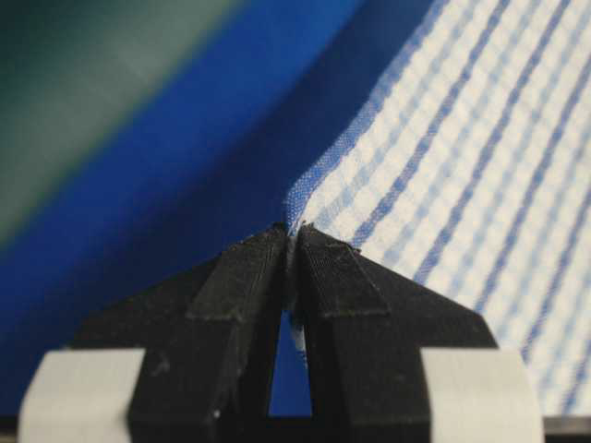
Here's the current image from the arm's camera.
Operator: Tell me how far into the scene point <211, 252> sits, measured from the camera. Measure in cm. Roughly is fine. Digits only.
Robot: 23
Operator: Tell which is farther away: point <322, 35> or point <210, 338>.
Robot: point <322, 35>
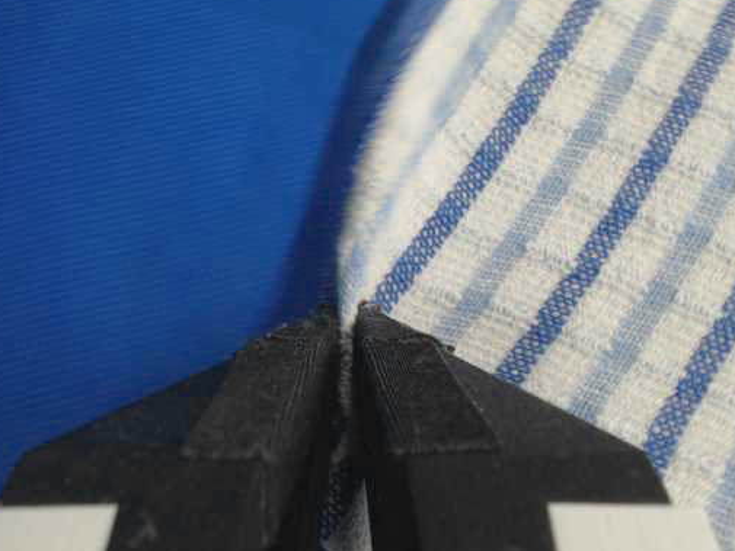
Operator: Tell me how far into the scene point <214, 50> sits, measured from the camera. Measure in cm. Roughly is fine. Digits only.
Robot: 16
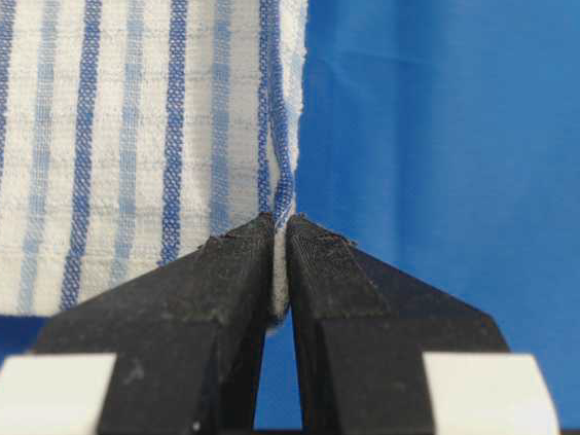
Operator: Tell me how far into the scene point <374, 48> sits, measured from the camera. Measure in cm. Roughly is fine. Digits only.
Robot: 21
